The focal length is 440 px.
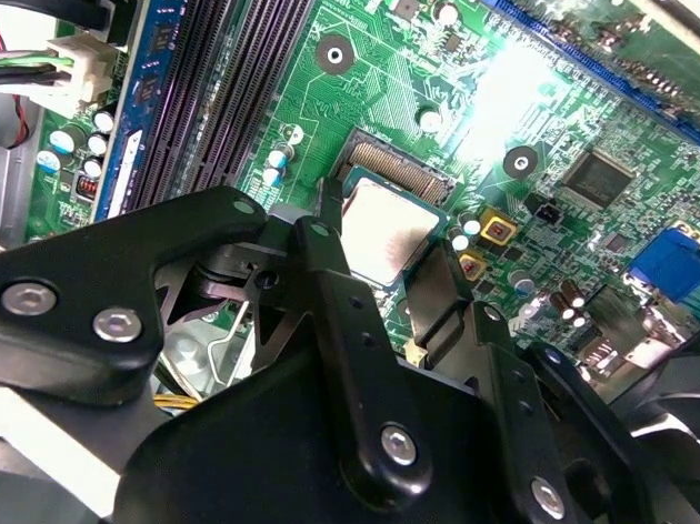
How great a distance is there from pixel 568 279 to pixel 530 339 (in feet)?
0.114

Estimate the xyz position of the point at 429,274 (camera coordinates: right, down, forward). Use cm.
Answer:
(2.7, 0.4, 15.0)

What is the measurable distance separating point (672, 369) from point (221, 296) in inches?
5.44

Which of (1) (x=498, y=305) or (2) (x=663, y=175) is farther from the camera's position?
(1) (x=498, y=305)

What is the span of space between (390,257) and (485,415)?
0.079m

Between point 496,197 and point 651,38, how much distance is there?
3.40 inches

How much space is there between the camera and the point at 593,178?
15.9 cm

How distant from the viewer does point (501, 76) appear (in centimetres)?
14.3

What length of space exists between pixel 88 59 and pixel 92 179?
4.6 cm

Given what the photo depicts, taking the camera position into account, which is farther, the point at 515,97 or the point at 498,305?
the point at 498,305

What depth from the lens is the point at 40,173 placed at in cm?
16.1

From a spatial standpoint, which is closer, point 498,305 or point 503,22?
point 503,22

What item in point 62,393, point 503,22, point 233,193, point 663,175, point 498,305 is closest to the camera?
point 62,393

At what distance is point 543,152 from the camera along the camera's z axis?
0.157 m

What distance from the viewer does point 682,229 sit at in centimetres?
16.9

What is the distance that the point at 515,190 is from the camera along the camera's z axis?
0.164 m

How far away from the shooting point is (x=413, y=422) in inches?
2.67

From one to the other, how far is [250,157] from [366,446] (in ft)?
0.402

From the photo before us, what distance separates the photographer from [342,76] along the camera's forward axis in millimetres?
143

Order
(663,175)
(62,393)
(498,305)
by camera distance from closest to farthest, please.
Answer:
(62,393)
(663,175)
(498,305)

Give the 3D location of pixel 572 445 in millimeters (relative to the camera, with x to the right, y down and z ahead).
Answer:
(53, 44, 105)

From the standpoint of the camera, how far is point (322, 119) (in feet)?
0.495

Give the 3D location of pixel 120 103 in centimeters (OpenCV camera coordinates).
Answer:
(-6.1, -4.2, 11.6)
